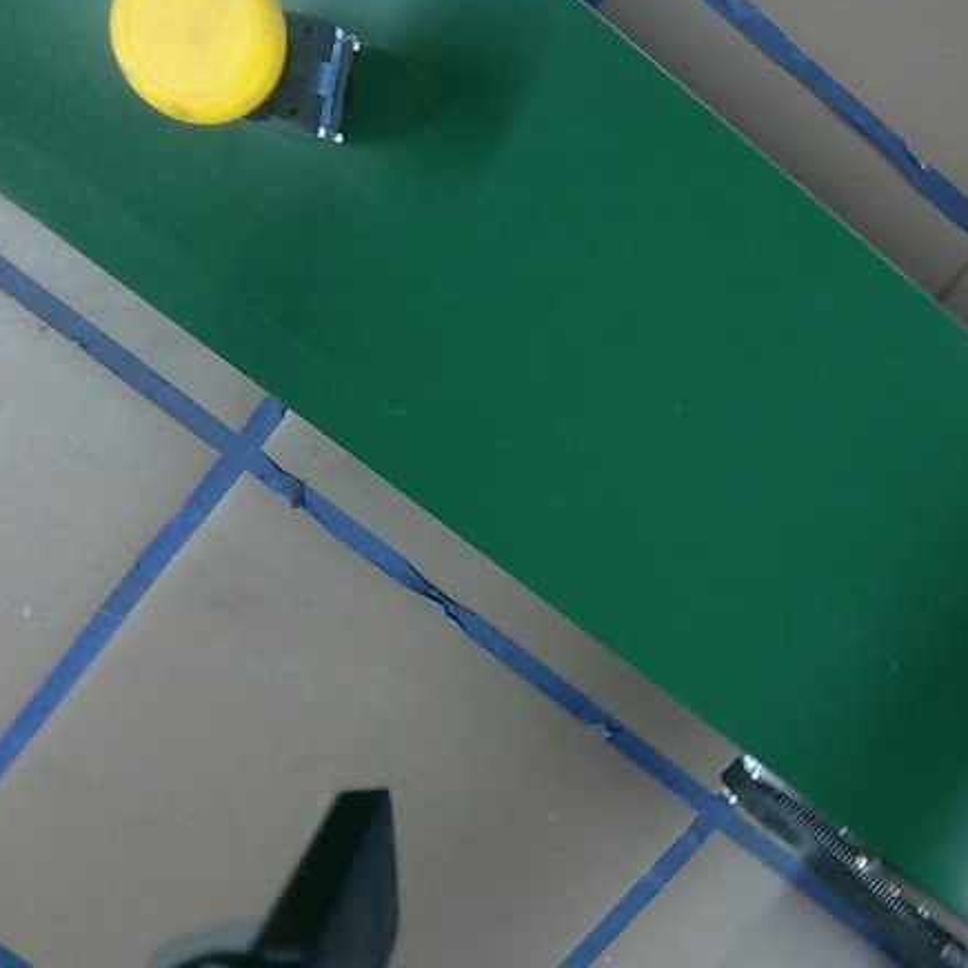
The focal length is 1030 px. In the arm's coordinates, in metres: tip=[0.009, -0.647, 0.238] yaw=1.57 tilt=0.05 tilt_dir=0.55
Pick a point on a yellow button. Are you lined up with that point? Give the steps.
Yellow button: pixel (198, 14)
Spot straight below the gripper: (650, 552)
Offset right in the picture ≈ -0.112 m
Offset up in the picture ≈ 0.152 m
Picture right, in the arm's axes = (cos(yaw), sin(yaw)) = (cos(1.57), sin(1.57)) = (0.001, 1.000)
Picture up, in the arm's axes = (-sin(yaw), cos(yaw)) = (-1.000, 0.001)
Move = offset right * picture right + offset up * picture up = -0.112 * (0.001, 1.000) + 0.152 * (-1.000, 0.001) = (-0.152, -0.112) m
New position = tip + move = (0.009, -0.647) + (-0.152, -0.112) = (-0.143, -0.759) m
Distance to move = sqrt((-0.152)^2 + (-0.112)^2) = 0.189 m
Lined up (within 0.02 m)? 0.189 >= 0.02, so no
